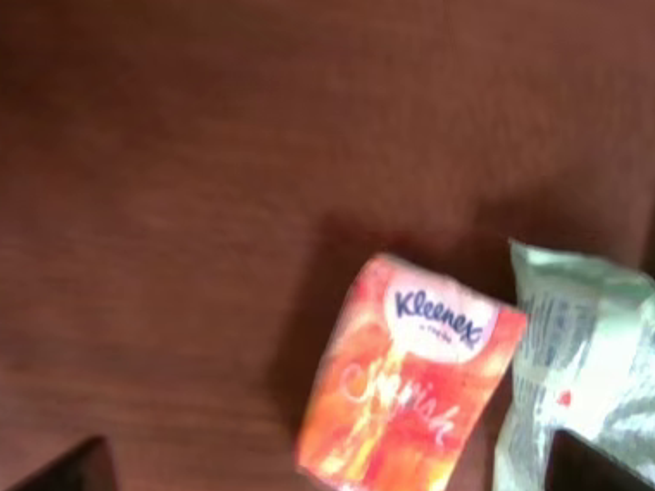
Am I, at my fingertips, closer than 3 in to the light green packet near column 636, row 366? True or false?
Answer: False
What's the straight-line gap from fingertip to the orange Kleenex pack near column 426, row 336? Reply in plain English.
Answer: Straight-line range from the fingertips to the orange Kleenex pack: 3.5 in.
